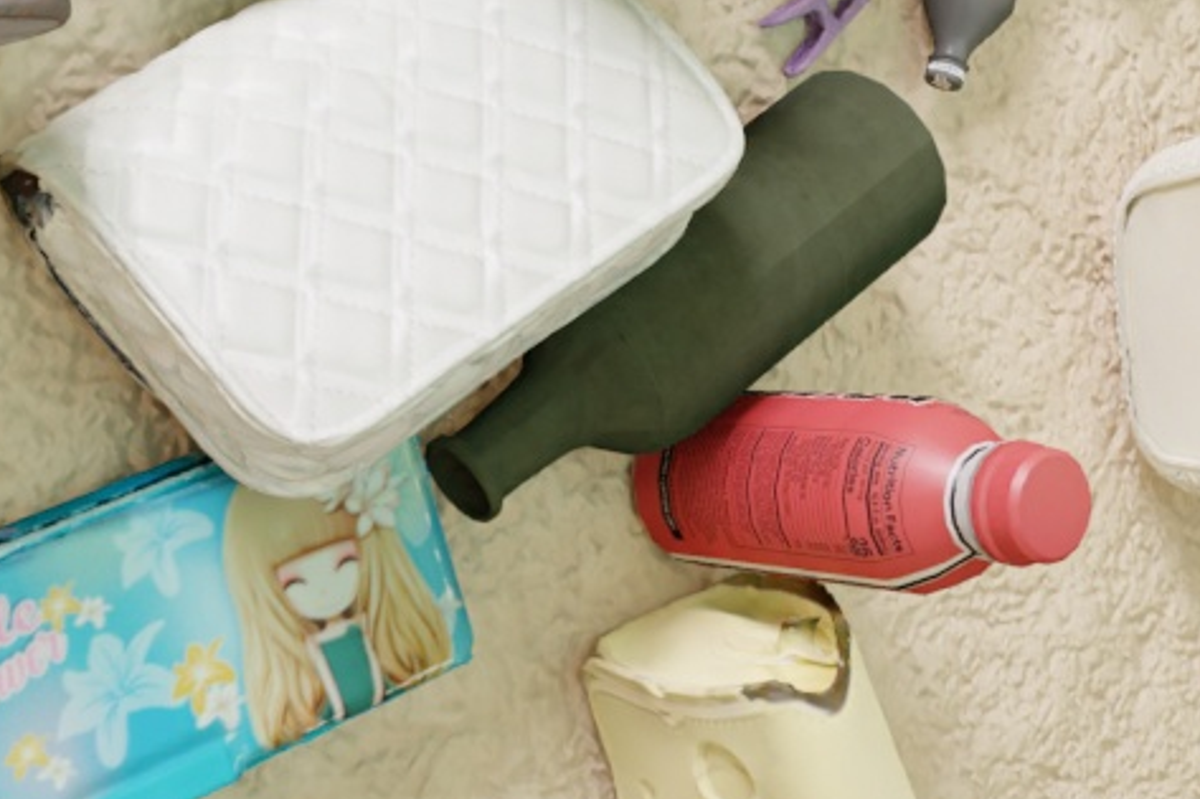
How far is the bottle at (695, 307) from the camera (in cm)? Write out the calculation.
Opposite edges: (452, 508), (915, 114)
Physical span ≈ 20.2 cm
Span in the image = √((915 - 452)² + (508 - 114)²) = 608 px
Focal length ≈ 2330 px
Distance = focal length · physical span / span in the image = 2330 · 20.2 / 608 = 77.4 cm
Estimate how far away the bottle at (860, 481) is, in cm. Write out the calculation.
Opposite edges: (631, 466), (1090, 513)
Physical span ≈ 14.9 cm
Span in the image = √((1090 - 631)² + (513 - 466)²) = 461 px
Distance = focal length · physical span / span in the image = 2330 · 14.9 / 461 = 75.3 cm
